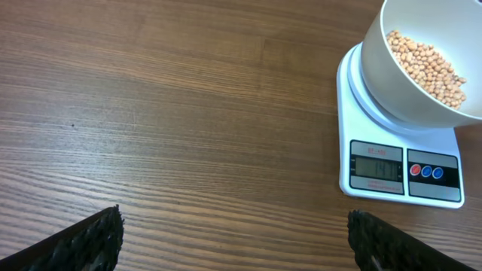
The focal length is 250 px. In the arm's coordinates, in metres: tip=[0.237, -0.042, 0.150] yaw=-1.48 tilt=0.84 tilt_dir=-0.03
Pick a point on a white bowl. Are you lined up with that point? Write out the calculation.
White bowl: pixel (440, 22)
Spot straight below the gripper: (218, 228)
Gap right in the image ≈ 0.259 m
Gap up in the image ≈ 0.237 m
Image right, in the arm's axes = (cos(yaw), sin(yaw)) = (cos(-1.48), sin(-1.48)) = (0.091, -0.996)
Image up, in the arm's axes = (-sin(yaw), cos(yaw)) = (0.996, 0.091)
Move = gap right × image right + gap up × image up = 0.259 × (0.091, -0.996) + 0.237 × (0.996, 0.091) = (0.260, -0.236) m
New position = tip + move = (0.237, -0.042) + (0.260, -0.236) = (0.497, -0.278) m
Length of the move = √(0.260² + (-0.236)²) = 0.351 m
Lined up (within 0.02 m)? 0.351 ≥ 0.02, so no
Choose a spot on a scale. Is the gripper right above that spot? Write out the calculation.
Scale: pixel (401, 165)
Spot straight below the gripper: (218, 228)
Gap right in the image ≈ 0.206 m
Gap up in the image ≈ 0.069 m
Image right, in the arm's axes = (cos(yaw), sin(yaw)) = (cos(-1.48), sin(-1.48)) = (0.091, -0.996)
Image up, in the arm's axes = (-sin(yaw), cos(yaw)) = (0.996, 0.091)
Move = gap right × image right + gap up × image up = 0.206 × (0.091, -0.996) + 0.069 × (0.996, 0.091) = (0.087, -0.199) m
New position = tip + move = (0.237, -0.042) + (0.087, -0.199) = (0.324, -0.241) m
Length of the move = √(0.087² + (-0.199)²) = 0.217 m
Lined up (within 0.02 m)? 0.217 ≥ 0.02, so no
